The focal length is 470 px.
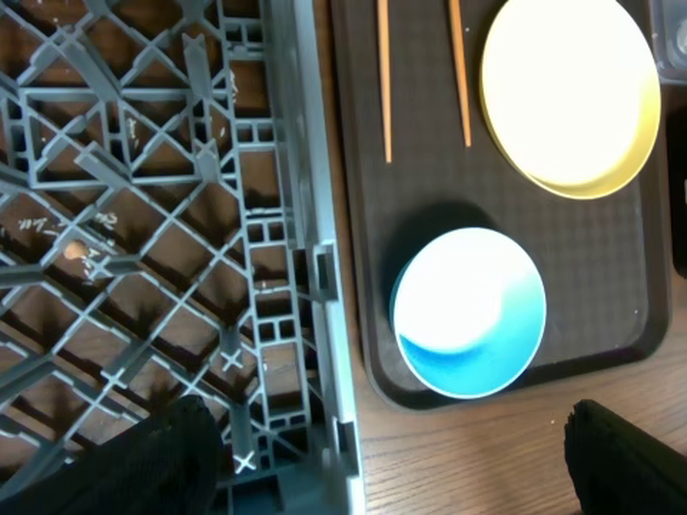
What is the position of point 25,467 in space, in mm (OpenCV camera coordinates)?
(-175, 116, 274)

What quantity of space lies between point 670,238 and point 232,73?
41.8cm

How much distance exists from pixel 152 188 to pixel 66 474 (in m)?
0.265

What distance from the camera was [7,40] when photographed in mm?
291

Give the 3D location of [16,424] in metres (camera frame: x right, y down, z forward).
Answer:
(-0.186, 0.095, 0.283)

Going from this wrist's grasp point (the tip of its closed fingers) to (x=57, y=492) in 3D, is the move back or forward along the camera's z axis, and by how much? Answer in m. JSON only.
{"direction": "back", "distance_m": 0.033}

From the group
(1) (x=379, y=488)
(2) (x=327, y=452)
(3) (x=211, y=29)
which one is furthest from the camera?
(1) (x=379, y=488)

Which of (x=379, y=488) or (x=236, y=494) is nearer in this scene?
(x=236, y=494)

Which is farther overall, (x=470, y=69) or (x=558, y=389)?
(x=558, y=389)

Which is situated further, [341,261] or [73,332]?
[341,261]

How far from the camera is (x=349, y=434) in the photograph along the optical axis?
24.9 centimetres

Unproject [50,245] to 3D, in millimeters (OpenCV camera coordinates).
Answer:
(-176, -7, 298)

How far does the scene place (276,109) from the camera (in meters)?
0.304

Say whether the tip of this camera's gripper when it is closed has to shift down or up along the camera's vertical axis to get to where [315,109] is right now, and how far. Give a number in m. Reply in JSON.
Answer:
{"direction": "up", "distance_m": 0.110}

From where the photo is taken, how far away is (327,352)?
0.258m

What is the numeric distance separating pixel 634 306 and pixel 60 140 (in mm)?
466

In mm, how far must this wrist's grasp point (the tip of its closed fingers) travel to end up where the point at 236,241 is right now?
238

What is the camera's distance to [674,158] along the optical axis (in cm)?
41.5

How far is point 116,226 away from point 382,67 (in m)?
0.214

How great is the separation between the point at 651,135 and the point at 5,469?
54.2cm

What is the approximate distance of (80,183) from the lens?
29.0 centimetres

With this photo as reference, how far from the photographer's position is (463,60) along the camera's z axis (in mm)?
361

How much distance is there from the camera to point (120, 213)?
308 millimetres

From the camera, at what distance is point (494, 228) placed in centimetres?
37.3

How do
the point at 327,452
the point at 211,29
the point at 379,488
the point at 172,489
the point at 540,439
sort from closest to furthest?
the point at 172,489
the point at 327,452
the point at 211,29
the point at 379,488
the point at 540,439

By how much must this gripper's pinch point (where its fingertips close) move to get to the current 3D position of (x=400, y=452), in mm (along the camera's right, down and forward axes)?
(36, 119, 265)

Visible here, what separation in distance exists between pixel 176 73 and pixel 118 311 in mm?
154
